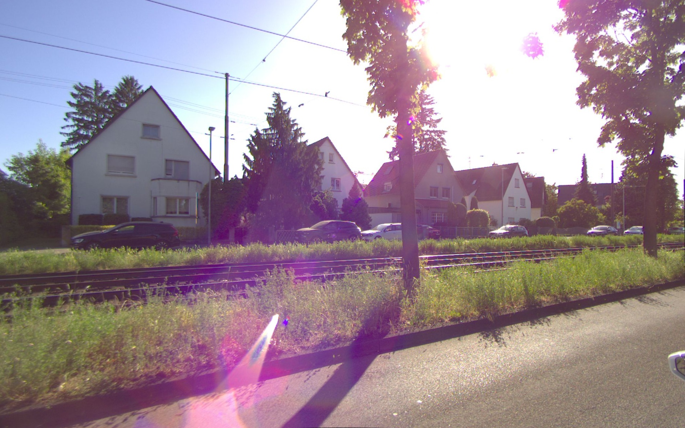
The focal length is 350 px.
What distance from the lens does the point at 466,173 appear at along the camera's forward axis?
181ft

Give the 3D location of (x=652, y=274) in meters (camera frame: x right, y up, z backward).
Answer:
(7.60, -1.37, -8.68)

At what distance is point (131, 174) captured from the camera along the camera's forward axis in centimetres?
2558

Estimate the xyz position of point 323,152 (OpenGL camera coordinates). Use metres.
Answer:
(-2.07, 5.93, -33.79)

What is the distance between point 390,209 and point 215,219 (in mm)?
19168

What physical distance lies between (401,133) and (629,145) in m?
9.42

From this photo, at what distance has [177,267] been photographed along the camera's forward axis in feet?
34.1

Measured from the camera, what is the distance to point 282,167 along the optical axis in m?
26.9

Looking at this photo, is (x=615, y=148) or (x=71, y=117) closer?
(x=615, y=148)

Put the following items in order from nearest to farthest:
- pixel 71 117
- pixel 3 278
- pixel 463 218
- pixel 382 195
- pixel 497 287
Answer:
pixel 497 287 → pixel 3 278 → pixel 463 218 → pixel 382 195 → pixel 71 117

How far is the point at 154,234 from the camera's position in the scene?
686 inches

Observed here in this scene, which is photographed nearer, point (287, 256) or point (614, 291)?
point (614, 291)

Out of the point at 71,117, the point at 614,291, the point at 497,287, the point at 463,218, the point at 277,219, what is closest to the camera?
the point at 497,287

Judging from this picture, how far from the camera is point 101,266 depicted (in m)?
10.3

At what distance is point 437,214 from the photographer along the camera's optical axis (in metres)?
39.5

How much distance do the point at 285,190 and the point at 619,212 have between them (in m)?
52.0

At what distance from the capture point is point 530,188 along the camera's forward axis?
6409cm

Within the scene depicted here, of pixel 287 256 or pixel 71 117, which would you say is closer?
pixel 287 256

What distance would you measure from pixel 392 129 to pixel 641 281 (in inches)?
262

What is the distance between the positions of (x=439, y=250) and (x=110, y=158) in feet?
77.0

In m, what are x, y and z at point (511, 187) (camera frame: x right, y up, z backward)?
(23.37, 3.92, -49.41)

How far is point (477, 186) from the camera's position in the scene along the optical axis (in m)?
51.2

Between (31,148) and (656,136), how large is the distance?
1957 inches
